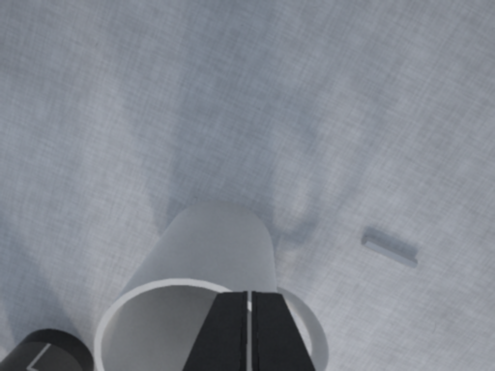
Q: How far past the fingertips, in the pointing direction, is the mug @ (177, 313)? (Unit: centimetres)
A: 11.4 cm forward.
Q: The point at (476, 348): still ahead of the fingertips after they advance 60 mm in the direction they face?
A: yes
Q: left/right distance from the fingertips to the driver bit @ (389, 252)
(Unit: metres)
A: It's 0.100 m right.
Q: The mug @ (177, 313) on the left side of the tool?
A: yes
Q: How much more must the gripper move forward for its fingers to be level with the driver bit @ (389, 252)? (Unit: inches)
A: Roughly 5.2 in.
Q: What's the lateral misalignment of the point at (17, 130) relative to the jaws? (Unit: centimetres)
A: About 16.3 cm left.
